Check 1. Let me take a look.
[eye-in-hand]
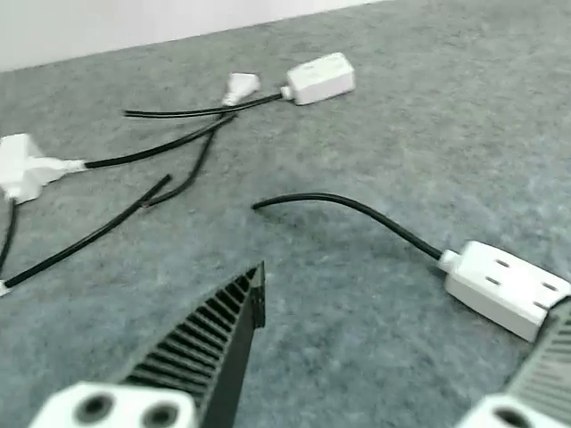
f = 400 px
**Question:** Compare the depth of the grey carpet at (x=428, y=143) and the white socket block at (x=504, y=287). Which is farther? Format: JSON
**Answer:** {"result": "grey carpet"}

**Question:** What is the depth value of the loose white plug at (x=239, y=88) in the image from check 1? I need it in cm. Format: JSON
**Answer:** {"result_cm": 33.7}

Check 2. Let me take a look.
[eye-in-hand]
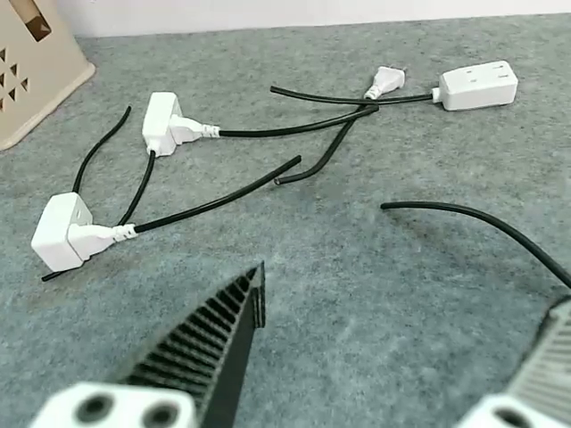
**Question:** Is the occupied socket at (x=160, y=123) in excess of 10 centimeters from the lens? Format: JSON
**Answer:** {"result": true}

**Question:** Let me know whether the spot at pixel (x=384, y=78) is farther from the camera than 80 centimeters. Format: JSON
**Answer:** {"result": false}

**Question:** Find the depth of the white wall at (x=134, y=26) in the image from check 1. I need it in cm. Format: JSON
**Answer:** {"result_cm": 41.9}

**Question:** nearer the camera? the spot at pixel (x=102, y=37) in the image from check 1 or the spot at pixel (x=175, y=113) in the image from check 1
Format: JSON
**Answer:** {"result": "spot at pixel (x=175, y=113) in the image from check 1"}

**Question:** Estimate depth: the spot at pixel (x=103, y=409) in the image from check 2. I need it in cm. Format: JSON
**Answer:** {"result_cm": 7.3}

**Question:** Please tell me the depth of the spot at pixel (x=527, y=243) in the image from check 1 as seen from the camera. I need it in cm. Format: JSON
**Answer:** {"result_cm": 22.4}

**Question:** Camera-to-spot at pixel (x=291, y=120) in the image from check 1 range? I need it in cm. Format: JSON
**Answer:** {"result_cm": 31.8}

